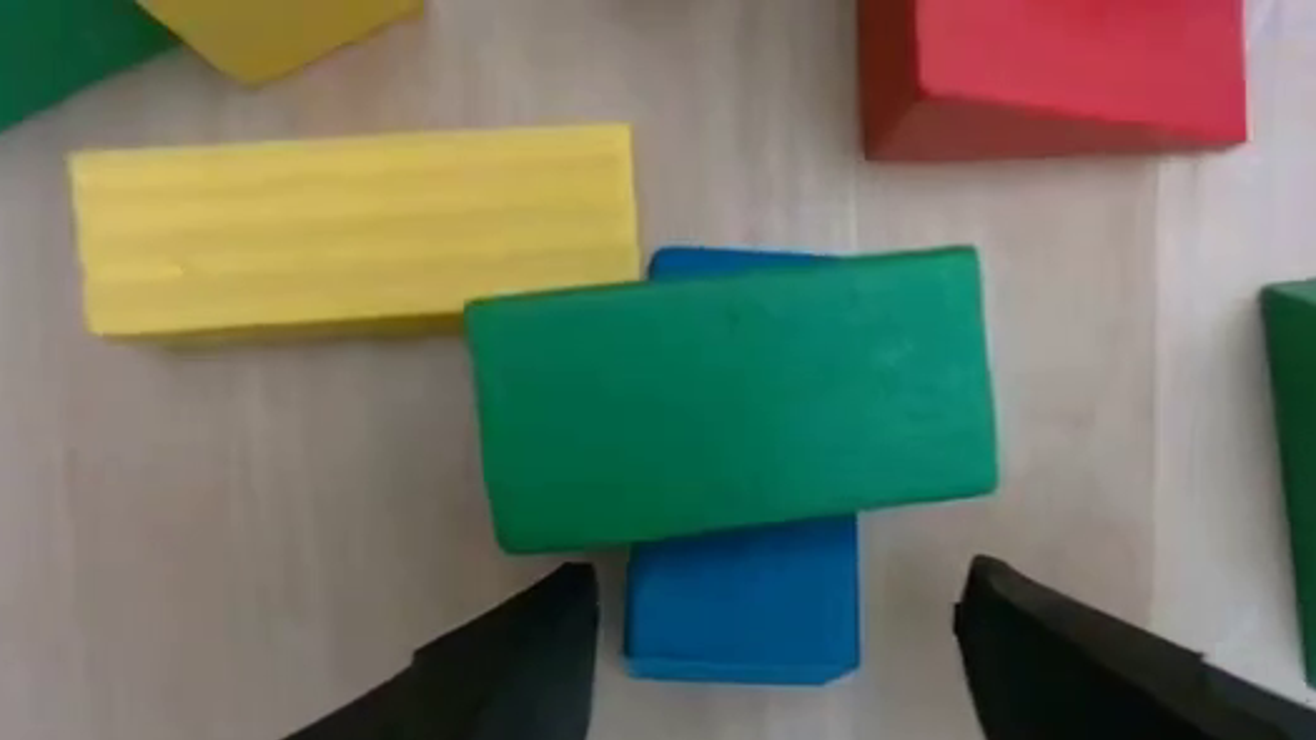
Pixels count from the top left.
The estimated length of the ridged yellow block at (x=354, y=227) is 7 cm.
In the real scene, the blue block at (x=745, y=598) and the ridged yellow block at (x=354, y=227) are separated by 7 cm, point to point.
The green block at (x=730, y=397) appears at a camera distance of 9 cm.
